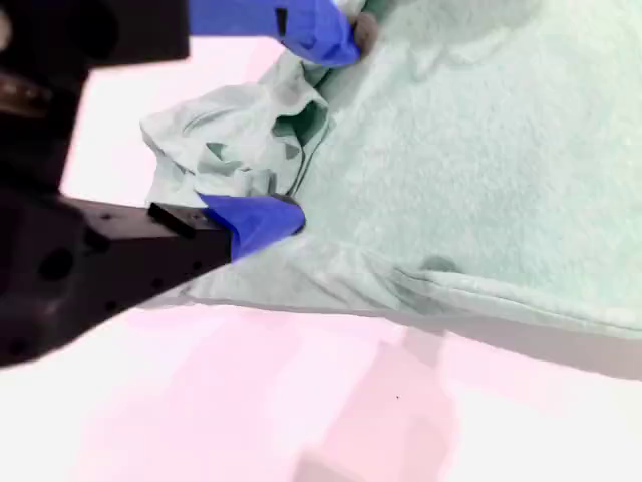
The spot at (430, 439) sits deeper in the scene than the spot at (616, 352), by 0.9 inches.
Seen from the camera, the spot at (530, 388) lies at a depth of 4.6 inches.
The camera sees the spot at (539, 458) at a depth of 4.4 inches.
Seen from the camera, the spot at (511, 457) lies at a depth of 4.6 inches.
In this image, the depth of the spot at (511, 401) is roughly 4.7 inches.
